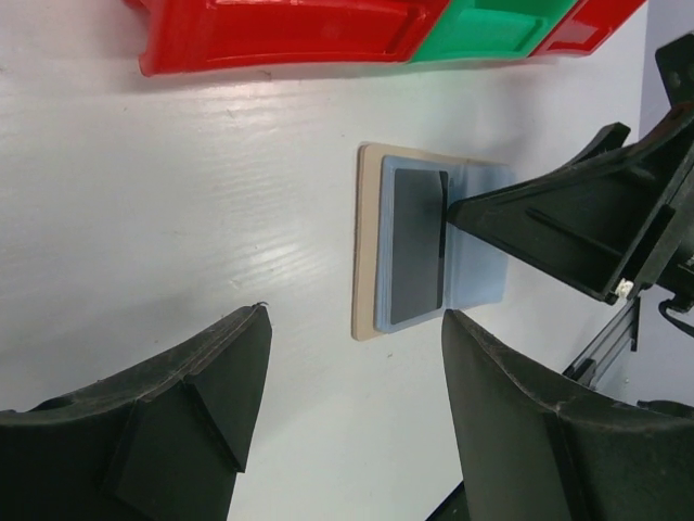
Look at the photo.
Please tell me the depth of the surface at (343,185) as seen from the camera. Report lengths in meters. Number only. 0.232
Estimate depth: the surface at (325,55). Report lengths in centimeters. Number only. 17.7
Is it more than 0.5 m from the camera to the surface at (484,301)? No.
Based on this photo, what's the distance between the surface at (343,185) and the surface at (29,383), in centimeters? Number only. 14.8
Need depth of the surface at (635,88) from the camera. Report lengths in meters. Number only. 0.560
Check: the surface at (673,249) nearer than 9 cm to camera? No.
